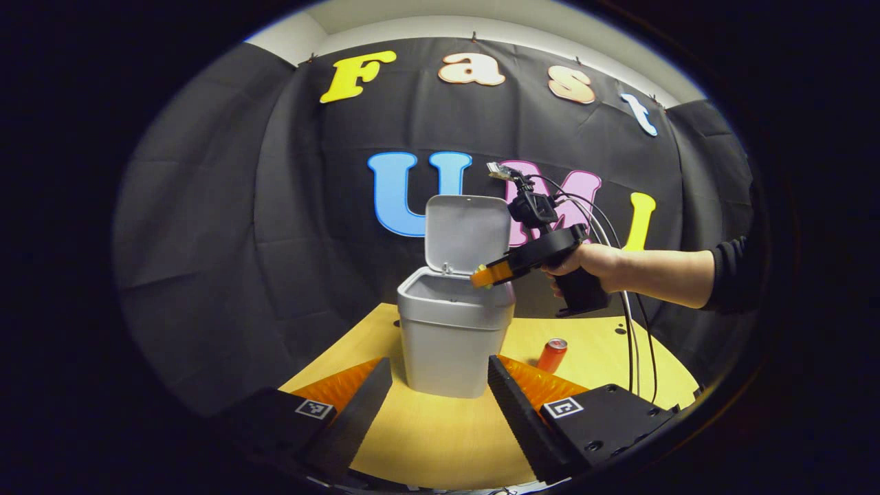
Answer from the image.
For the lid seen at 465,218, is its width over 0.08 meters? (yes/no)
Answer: yes
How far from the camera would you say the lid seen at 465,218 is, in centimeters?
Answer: 47.2
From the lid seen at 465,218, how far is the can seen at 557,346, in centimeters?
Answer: 42.2
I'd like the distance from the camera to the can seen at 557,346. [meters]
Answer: 0.447
